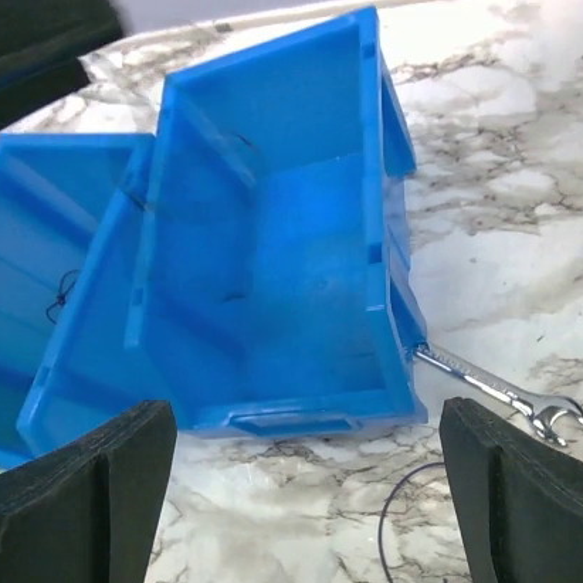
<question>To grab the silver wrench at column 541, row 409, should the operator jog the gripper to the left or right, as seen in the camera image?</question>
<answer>right</answer>
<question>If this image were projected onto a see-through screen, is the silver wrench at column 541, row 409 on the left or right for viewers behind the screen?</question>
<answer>left</answer>
